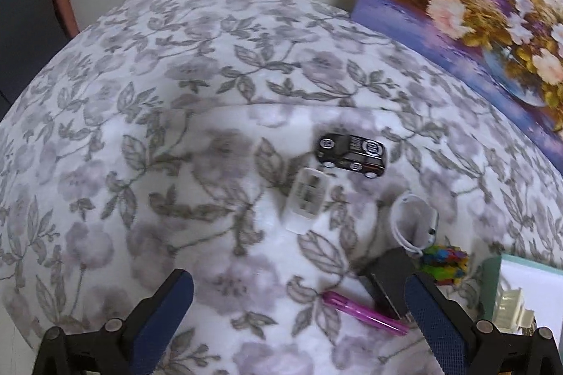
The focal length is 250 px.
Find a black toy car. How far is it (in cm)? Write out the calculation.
Pixel: (351, 156)
Opposite edges: (315, 144), (385, 162)
Size in pixels = √((385 − 315)² + (162 − 144)²) = 72 px
Real size ≈ 6.9 cm
Depth = focal length × real size ÷ size in pixels = 250 × 6.9 ÷ 72 = 24.0 cm
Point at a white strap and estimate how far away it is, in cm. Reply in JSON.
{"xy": [414, 222], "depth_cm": 23.6}
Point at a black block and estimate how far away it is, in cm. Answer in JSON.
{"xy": [390, 280], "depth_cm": 18.5}
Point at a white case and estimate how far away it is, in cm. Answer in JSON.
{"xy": [308, 200], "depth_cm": 18.8}
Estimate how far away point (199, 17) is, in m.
0.320
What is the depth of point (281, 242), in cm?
21.3
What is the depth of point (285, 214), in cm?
19.3
